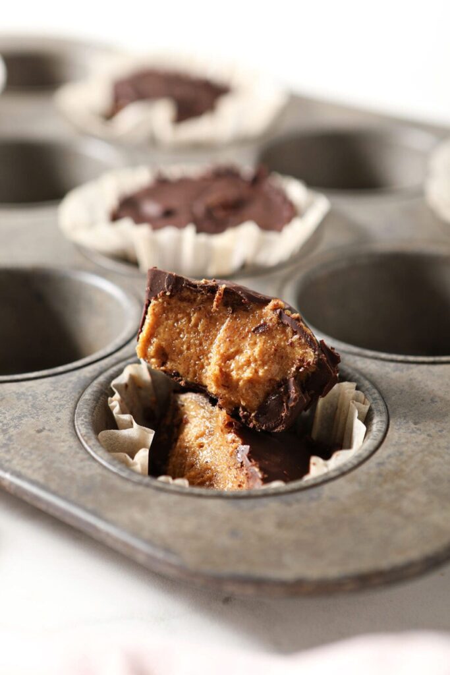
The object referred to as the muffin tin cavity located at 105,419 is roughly 7.0 cm long.
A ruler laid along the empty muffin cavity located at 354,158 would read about 6.3 cm.
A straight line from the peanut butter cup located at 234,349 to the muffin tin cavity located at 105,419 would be 3.9 cm long.
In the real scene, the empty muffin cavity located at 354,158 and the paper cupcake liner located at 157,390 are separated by 20.5 cm, point to point.
